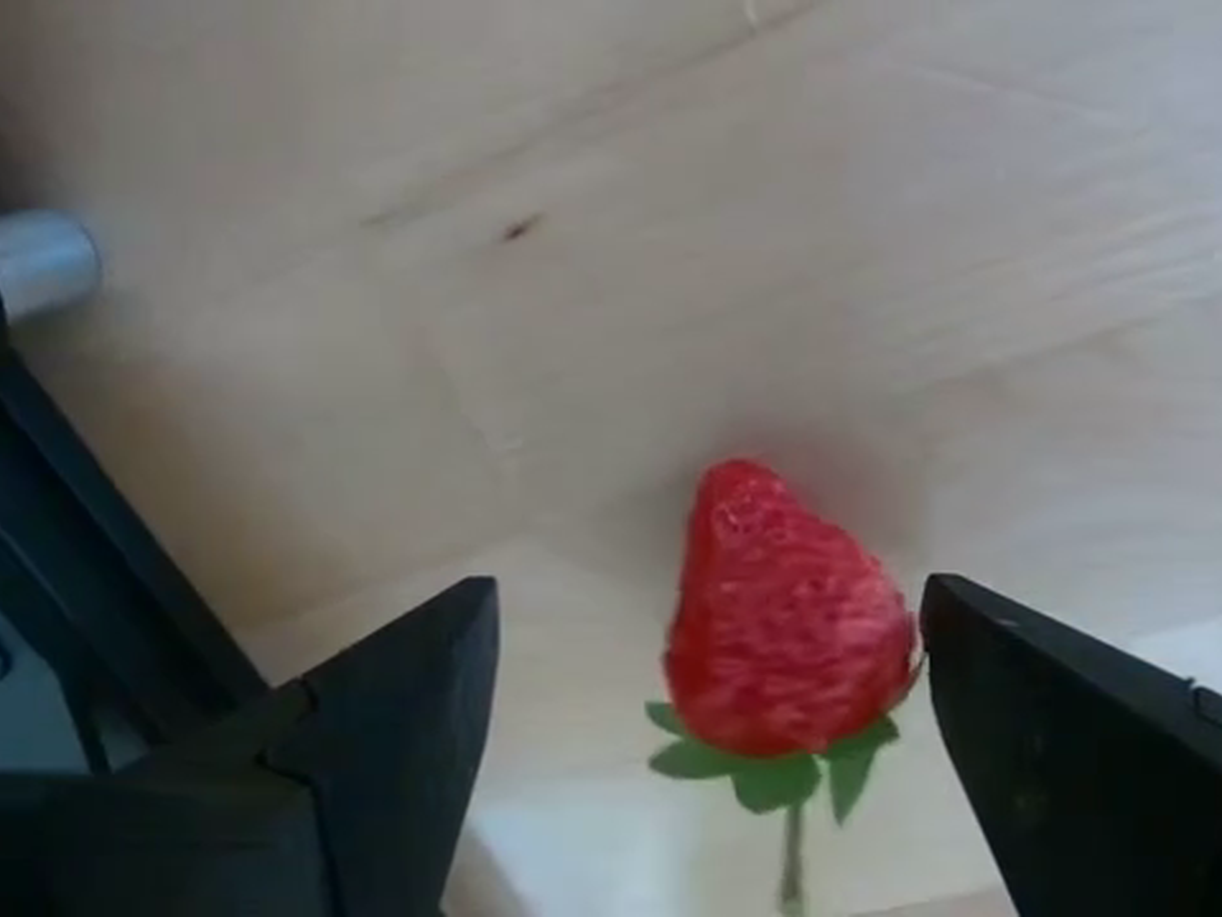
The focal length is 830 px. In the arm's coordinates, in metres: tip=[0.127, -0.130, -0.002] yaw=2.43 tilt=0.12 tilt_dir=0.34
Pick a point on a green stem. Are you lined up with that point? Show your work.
Green stem: at (798, 874)
Spot straight below the gripper: (687, 609)
Gap right in the picture ~ 0.022 m
Gap up in the picture ~ -0.060 m
Picture right, in the arm's axes = (cos(yaw), sin(yaw)) = (cos(2.43), sin(2.43)) = (-0.757, 0.653)
Picture up, in the arm's axes = (-sin(yaw), cos(yaw)) = (-0.653, -0.757)
Move = gap right * picture right + gap up * picture up = 0.022 * (-0.757, 0.653) + (-0.060) * (-0.653, -0.757) = (0.023, 0.060) m
Goal = tip + move = (0.127, -0.130) + (0.023, 0.060) = (0.150, -0.070) m
Distance to move = sqrt(0.023**2 + 0.060**2) = 0.064 m
Lined up (within 0.02 m)? 0.064 >= 0.02, so no
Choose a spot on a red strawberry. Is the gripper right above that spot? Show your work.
Red strawberry: at (793, 627)
Spot straight below the gripper: (687, 609)
Gap right in the picture ~ 0.011 m
Gap up in the picture ~ 0.010 m (measured in the arm's xy plane; from this camera angle, the point appears below the landing spot)
Picture right, in the arm's axes = (cos(yaw), sin(yaw)) = (cos(2.43), sin(2.43)) = (-0.757, 0.653)
Picture up, in the arm's axes = (-sin(yaw), cos(yaw)) = (-0.653, -0.757)
Move = gap right * picture right + gap up * picture up = 0.011 * (-0.757, 0.653) + 0.010 * (-0.653, -0.757) = (-0.015, 0.000) m
Goal = tip + move = (0.127, -0.130) + (-0.015, 0.000) = (0.112, -0.130) m
Distance to move = sqrt((-0.015)**2 + 0.000**2) = 0.015 m
Lined up (within 0.02 m)? 0.015 < 0.02, so yes
